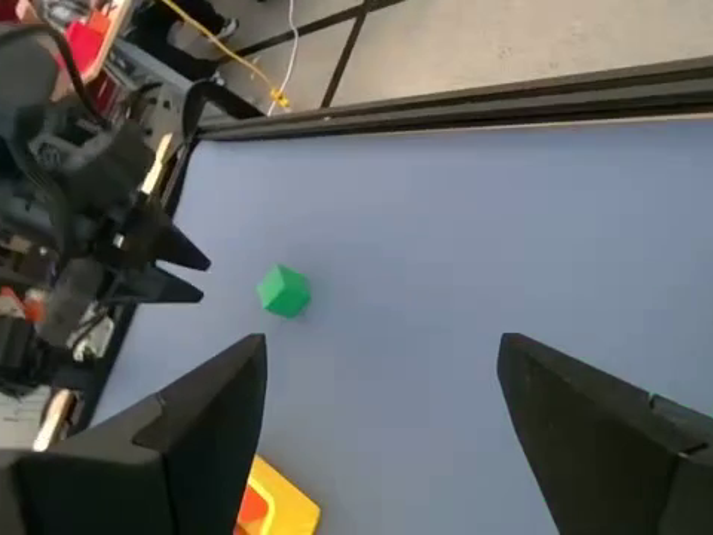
quick q: the spot at column 376, row 292 under 18 centimeters from the cam? Yes or no?
No
The spot at column 250, row 391: more than 5 centimeters from the lens or not? Yes or no?
Yes
Please give distance of the spot at column 256, row 174 from the spot at column 669, row 306. (Unit: centimetres)
43.1
From this vantage point, how far off is the spot at column 293, row 165? (Unit: centimetres)
49.9
The spot at column 256, row 174 and the spot at column 624, row 131: which is further from the camera?
spot at column 256, row 174
The spot at column 624, row 131 and the spot at column 293, row 165: distance? (Unit: centimetres)
31.3
Would the spot at column 156, row 382 be farther from the viewpoint than the spot at column 669, row 306? Yes or no?
Yes
